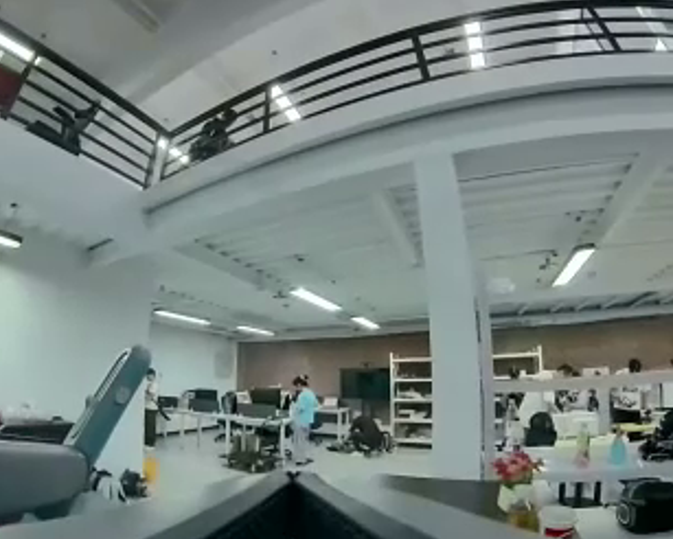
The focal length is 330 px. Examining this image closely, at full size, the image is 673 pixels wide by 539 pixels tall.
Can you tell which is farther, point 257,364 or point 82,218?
point 257,364

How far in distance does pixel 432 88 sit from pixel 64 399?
4115mm

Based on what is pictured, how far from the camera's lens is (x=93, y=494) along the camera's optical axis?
206.4 centimetres

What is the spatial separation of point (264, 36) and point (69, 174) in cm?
381.0

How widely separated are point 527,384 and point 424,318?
452.2cm

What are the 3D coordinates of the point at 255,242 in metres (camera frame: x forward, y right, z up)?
(3.316, -0.820, 0.290)

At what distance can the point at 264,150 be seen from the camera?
2099 mm

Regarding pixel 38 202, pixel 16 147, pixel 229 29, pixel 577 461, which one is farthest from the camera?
pixel 229 29

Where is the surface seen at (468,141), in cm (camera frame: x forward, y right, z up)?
(166.6, 68.1, 67.1)

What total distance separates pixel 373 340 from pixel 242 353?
8.428 feet

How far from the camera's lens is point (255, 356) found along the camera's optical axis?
5.993 m

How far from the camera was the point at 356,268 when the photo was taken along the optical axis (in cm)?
417.0

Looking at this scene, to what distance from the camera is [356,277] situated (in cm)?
447.7

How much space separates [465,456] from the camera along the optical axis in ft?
4.074

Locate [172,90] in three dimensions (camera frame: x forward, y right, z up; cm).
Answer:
(503.4, -270.5, 315.2)

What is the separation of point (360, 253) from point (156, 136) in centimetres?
250.1

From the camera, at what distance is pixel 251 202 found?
2.133 metres

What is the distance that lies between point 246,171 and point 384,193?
95.6 centimetres

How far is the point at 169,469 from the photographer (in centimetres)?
378.5

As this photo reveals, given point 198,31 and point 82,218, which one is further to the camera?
point 198,31

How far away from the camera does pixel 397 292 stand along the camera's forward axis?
5.173 meters

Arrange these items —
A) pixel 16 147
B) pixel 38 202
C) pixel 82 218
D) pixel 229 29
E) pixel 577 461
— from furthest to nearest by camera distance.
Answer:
1. pixel 229 29
2. pixel 82 218
3. pixel 38 202
4. pixel 16 147
5. pixel 577 461

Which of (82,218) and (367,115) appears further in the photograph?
(82,218)
